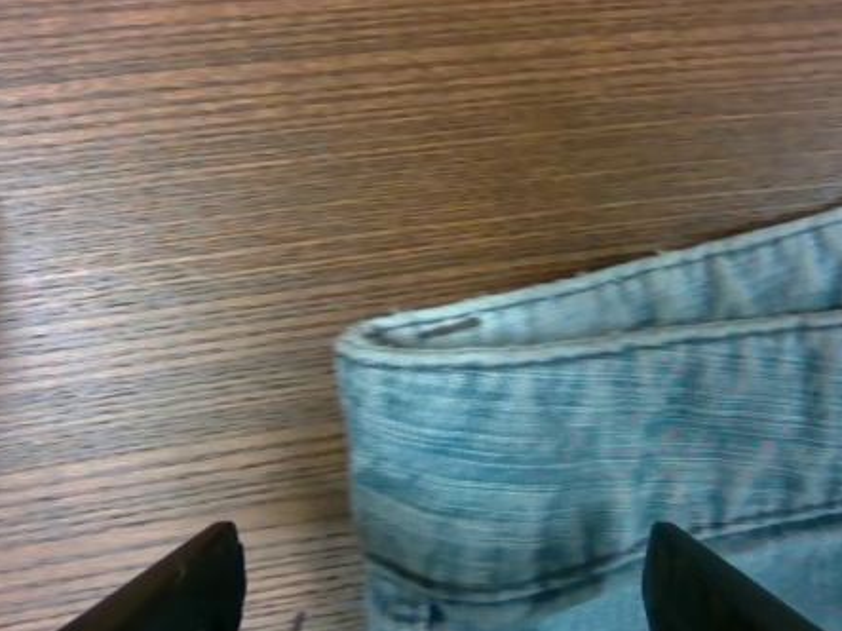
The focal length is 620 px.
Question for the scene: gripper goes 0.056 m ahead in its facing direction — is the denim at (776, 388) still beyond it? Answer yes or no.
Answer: no
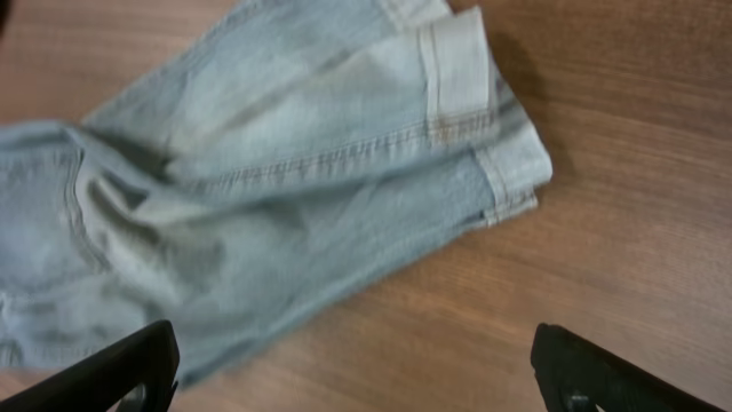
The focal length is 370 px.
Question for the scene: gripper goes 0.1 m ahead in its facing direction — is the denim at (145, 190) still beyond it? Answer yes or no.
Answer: yes
